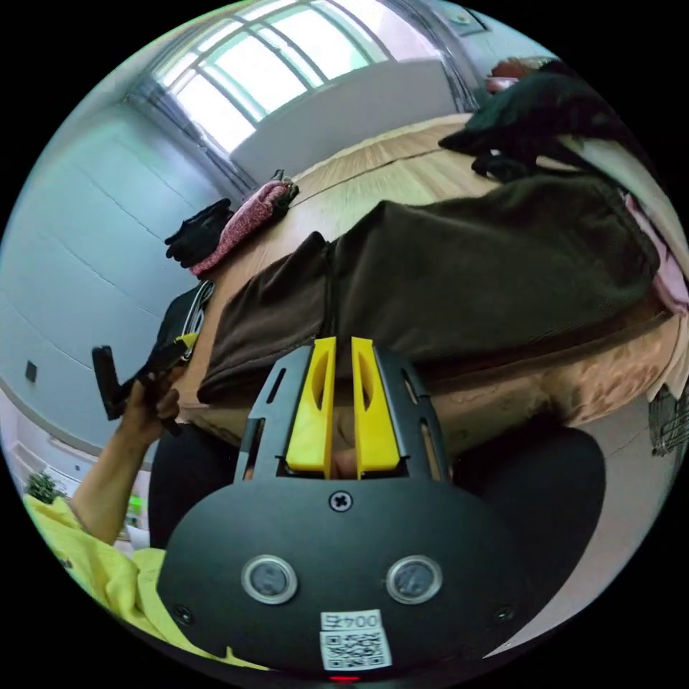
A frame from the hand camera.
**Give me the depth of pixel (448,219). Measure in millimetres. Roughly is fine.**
253 millimetres

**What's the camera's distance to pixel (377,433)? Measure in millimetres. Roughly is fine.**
70 millimetres

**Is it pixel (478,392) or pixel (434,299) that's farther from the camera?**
pixel (434,299)

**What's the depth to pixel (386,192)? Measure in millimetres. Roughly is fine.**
445 millimetres

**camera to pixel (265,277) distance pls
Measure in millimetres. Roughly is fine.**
398 millimetres

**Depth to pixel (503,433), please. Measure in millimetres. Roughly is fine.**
191 millimetres

